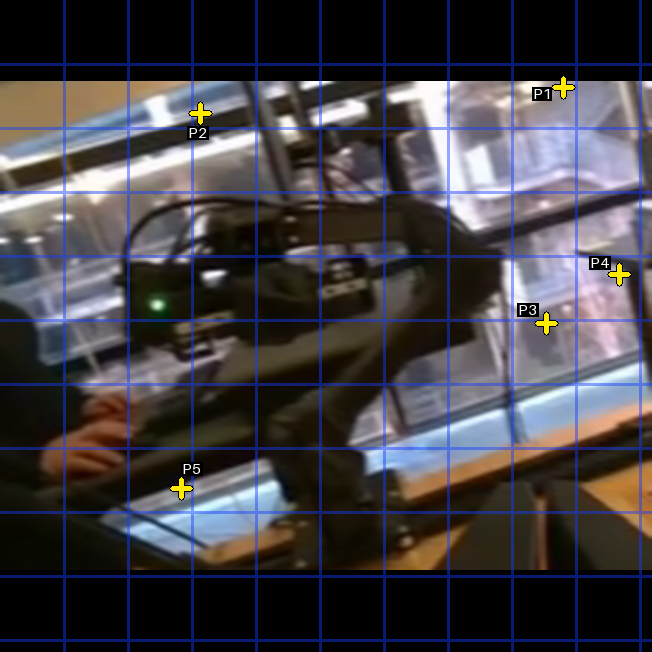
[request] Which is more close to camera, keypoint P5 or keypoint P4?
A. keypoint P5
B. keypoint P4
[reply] A. keypoint P5
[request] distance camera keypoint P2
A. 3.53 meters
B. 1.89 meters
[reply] A. 3.53 meters
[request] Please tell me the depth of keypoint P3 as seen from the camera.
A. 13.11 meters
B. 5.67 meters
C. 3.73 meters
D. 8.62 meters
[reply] C. 3.73 meters
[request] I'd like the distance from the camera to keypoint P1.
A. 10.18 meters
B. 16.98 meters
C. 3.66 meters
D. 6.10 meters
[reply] C. 3.66 meters
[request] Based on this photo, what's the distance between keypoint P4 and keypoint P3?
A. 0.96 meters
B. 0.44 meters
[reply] B. 0.44 meters
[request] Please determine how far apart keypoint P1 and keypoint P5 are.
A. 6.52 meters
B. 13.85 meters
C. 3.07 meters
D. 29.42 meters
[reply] C. 3.07 meters
